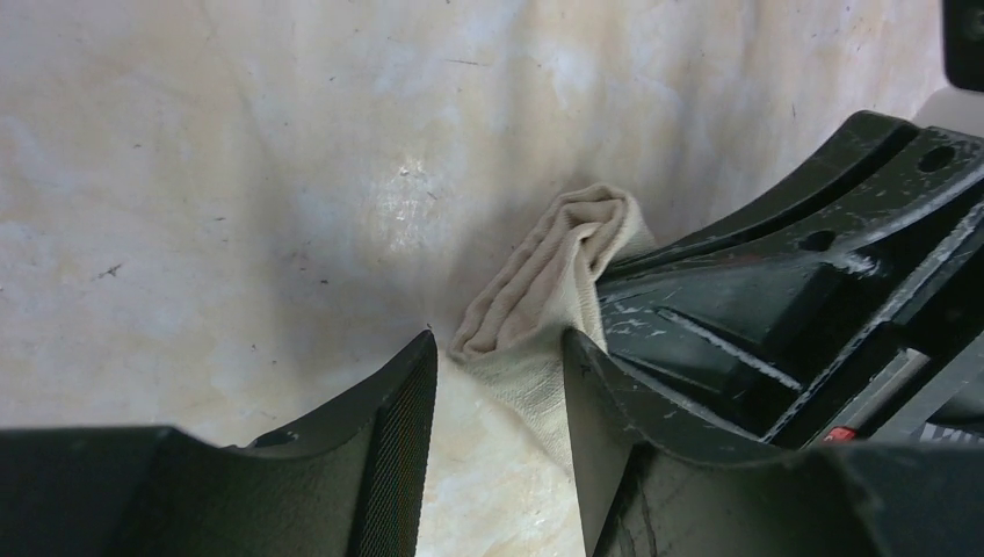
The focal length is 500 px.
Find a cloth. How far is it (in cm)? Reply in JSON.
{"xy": [537, 301], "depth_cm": 14.7}
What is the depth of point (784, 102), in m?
0.226
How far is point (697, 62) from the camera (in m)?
0.187
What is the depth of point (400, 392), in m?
0.096
